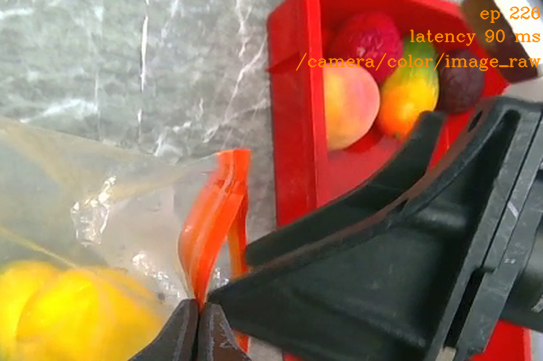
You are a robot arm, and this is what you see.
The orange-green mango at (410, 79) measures 5.4 cm across.
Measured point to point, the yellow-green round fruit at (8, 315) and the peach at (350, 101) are 30.7 cm apart.
